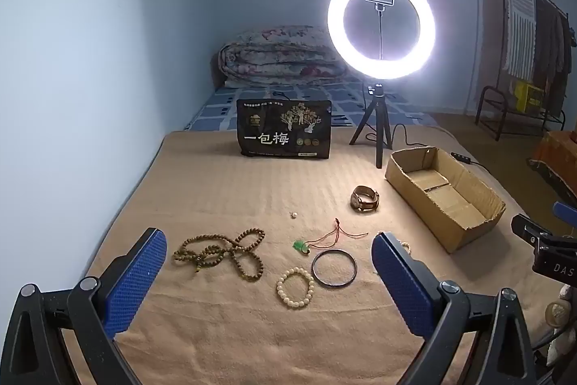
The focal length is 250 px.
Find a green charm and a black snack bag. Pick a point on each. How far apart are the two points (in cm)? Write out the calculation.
Green charm: at (300, 244), depth ≈ 39.4 cm
Black snack bag: at (270, 127), depth ≈ 62.1 cm
Offset in the image plane ≈ 22.6 cm
Depth offset = 62.1 − 39.4 = 22.7 cm
Straight-line distance = √(offset in the image plane² + depth offset²) = √(22.6² + 22.7²) = 32.0 cm
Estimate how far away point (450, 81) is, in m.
1.678
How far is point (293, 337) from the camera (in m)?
0.259
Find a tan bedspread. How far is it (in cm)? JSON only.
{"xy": [208, 331], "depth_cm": 26.8}
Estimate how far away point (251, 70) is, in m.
1.262
